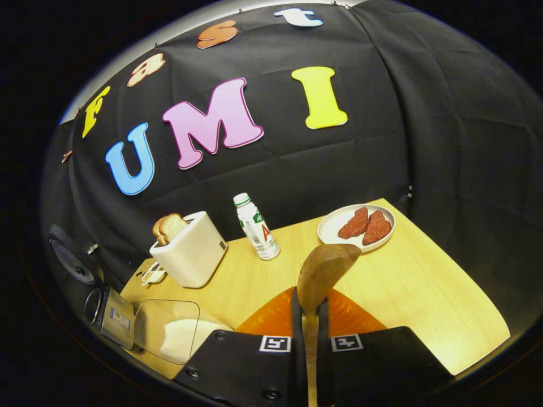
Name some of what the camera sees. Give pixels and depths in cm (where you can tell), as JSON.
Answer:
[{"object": "wooden ladle", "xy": [325, 271]}, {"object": "bottle", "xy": [256, 227], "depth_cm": 43.4}, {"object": "toaster", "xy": [191, 254], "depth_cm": 43.6}, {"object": "table", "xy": [426, 282], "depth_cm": 19.1}]

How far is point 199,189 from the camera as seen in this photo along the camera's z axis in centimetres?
68.2

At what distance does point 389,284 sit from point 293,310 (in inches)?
9.69

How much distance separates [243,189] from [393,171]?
0.64 metres

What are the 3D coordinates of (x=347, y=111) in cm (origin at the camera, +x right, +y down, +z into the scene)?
(27.0, -40.8, 56.4)

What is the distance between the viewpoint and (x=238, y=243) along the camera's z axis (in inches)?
24.51

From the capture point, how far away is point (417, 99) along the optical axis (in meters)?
0.43

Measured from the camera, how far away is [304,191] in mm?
679

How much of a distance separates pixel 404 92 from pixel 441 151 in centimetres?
33.0

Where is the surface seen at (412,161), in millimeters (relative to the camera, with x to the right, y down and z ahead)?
(601, -221, 597)

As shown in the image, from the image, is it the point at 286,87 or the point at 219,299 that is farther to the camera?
the point at 286,87

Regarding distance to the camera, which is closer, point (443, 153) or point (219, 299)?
point (219, 299)

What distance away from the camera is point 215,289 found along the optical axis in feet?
1.36

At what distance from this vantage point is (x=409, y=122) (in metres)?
0.52

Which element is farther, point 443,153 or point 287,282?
point 443,153

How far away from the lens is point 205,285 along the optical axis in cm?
44.5

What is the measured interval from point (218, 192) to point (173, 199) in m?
0.22

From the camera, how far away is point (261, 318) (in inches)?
3.51
